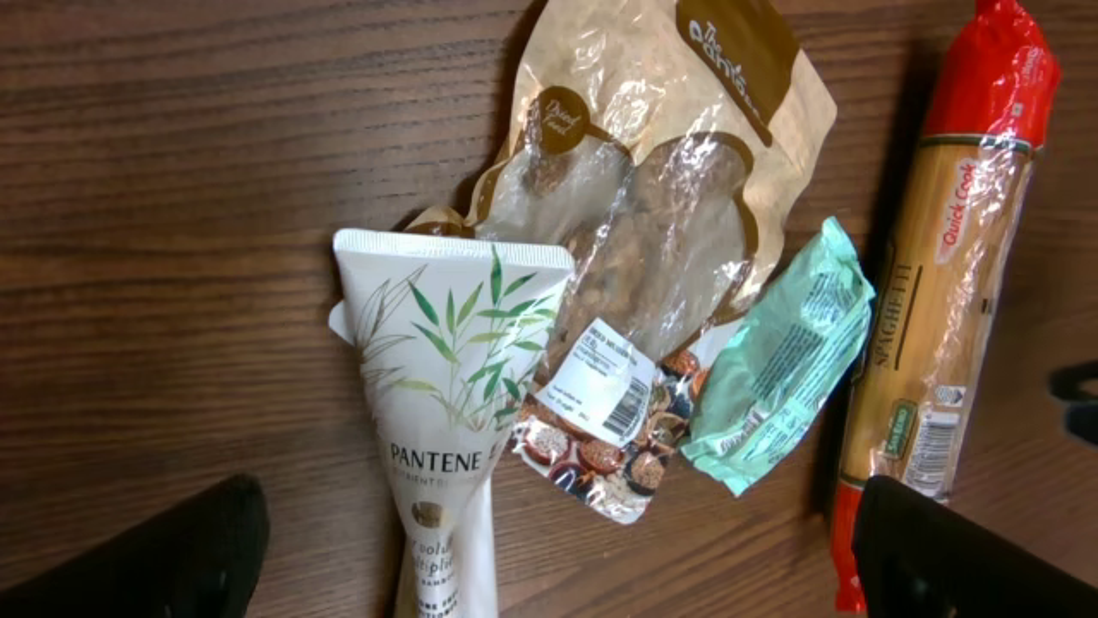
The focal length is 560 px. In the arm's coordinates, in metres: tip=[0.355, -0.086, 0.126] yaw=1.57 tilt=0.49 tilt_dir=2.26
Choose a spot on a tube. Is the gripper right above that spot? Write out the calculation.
Tube: at (452, 299)
Spot straight below the gripper: (438, 368)
Error right in the picture ≈ 0.006 m
Error up in the picture ≈ 0.022 m
Picture right, in the arm's axes = (cos(yaw), sin(yaw)) = (cos(1.57), sin(1.57)) = (0.001, 1.000)
Picture up, in the arm's axes = (-sin(yaw), cos(yaw)) = (-1.000, 0.001)
Move = error right × picture right + error up × picture up = 0.006 × (0.001, 1.000) + 0.022 × (-1.000, 0.001) = (-0.022, 0.006) m
Goal = tip + move = (0.355, -0.086) + (-0.022, 0.006) = (0.333, -0.080) m
Length of the move = √((-0.022)² + 0.006²) = 0.023 m
Lined up (within 0.02 m)? 0.023 ≥ 0.02, so no
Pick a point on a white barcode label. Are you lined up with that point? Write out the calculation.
White barcode label: at (596, 392)
Spot straight below the gripper: (438, 368)
Error right in the picture ≈ 0.065 m
Error up in the picture ≈ -0.019 m
Picture right, in the arm's axes = (cos(yaw), sin(yaw)) = (cos(1.57), sin(1.57)) = (0.001, 1.000)
Picture up, in the arm's axes = (-sin(yaw), cos(yaw)) = (-1.000, 0.001)
Move = error right × picture right + error up × picture up = 0.065 × (0.001, 1.000) + (-0.019) × (-1.000, 0.001) = (0.019, 0.065) m
Goal = tip + move = (0.355, -0.086) + (0.019, 0.065) = (0.374, -0.021) m
Length of the move = √(0.019² + 0.065²) = 0.068 m
Lined up (within 0.02 m)? 0.068 ≥ 0.02, so no
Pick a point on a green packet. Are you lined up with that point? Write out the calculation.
Green packet: at (791, 351)
Spot straight below the gripper: (438, 368)
Error right in the picture ≈ 0.162 m
Error up in the picture ≈ -0.009 m (measured parallel to the ground, though from here the point appears above the landing spot)
Picture right, in the arm's axes = (cos(yaw), sin(yaw)) = (cos(1.57), sin(1.57)) = (0.001, 1.000)
Picture up, in the arm's axes = (-sin(yaw), cos(yaw)) = (-1.000, 0.001)
Move = error right × picture right + error up × picture up = 0.162 × (0.001, 1.000) + (-0.009) × (-1.000, 0.001) = (0.009, 0.162) m
Goal = tip + move = (0.355, -0.086) + (0.009, 0.162) = (0.364, 0.076) m
Length of the move = √(0.009² + 0.162²) = 0.162 m
Lined up (within 0.02 m)? 0.162 ≥ 0.02, so no
